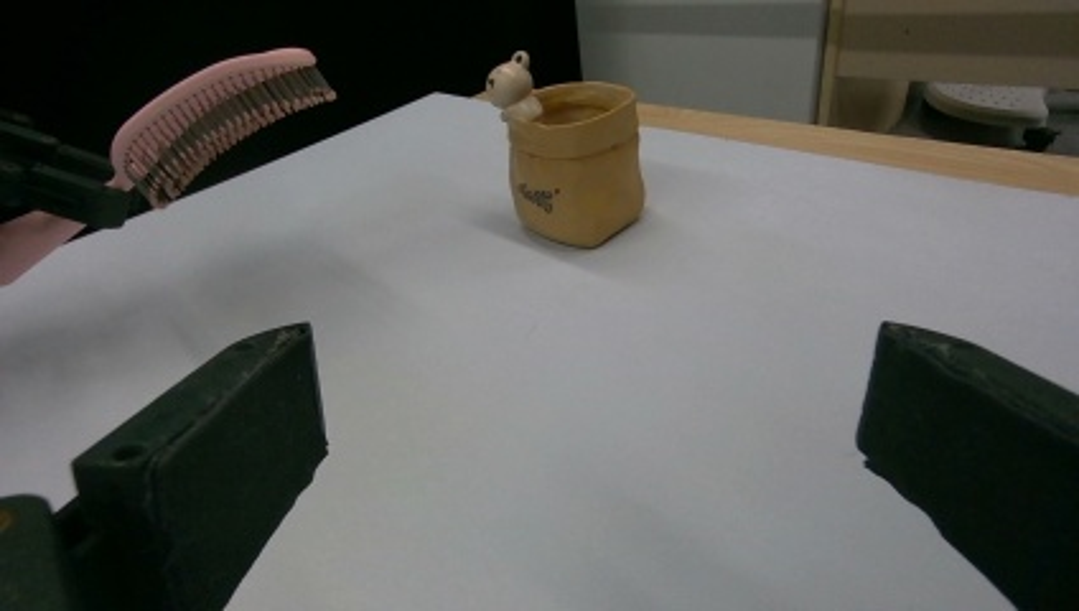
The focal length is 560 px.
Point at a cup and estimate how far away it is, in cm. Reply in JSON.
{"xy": [576, 164], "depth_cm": 29.9}
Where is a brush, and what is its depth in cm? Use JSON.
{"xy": [217, 115], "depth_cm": 28.0}
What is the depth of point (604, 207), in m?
0.32
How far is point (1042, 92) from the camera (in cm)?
148.4
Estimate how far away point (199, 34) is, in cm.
105.7
